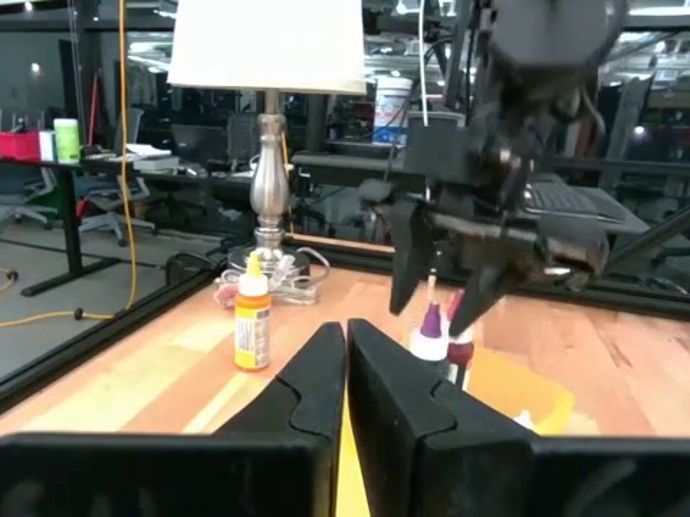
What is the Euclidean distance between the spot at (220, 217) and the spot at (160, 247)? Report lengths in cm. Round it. 43 cm.
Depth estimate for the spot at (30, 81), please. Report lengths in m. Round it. 2.84 m.
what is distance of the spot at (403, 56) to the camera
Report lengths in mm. 2464 mm.
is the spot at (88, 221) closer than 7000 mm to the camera Yes.
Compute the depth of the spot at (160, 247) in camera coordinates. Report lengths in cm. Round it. 283 cm.
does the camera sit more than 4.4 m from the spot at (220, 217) No.
